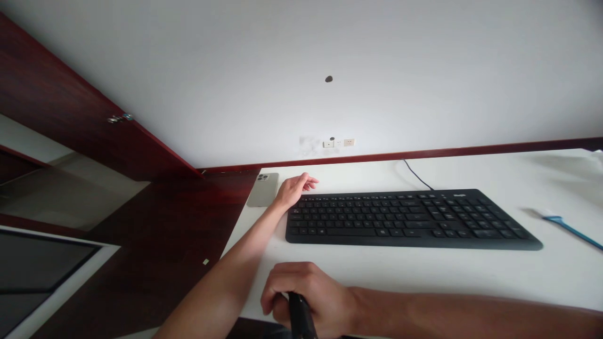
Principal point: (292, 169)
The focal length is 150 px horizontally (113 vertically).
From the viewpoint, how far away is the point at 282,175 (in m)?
0.502

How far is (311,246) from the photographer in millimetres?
294

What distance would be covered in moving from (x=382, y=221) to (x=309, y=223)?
15.0 centimetres

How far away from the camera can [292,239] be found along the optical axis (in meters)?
0.311

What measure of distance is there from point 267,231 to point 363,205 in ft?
0.745

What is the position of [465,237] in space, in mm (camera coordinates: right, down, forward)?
(302, 159, 255)

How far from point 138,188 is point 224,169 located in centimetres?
129.3

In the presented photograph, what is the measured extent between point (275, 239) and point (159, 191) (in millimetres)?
1932

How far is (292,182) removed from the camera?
0.367 m

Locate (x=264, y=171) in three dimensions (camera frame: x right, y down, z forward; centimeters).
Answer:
(-10.6, 1.2, 53.9)

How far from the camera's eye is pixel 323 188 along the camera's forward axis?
15.76 inches

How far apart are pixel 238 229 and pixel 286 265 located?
0.628ft

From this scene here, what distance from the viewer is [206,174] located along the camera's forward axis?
6.134 feet

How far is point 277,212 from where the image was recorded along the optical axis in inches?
12.98

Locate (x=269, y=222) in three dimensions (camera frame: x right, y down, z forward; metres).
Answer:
(-0.051, 0.153, 0.317)

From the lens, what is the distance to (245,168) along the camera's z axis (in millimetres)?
1713

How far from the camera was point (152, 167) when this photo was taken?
163.8cm

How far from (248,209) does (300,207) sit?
0.517ft
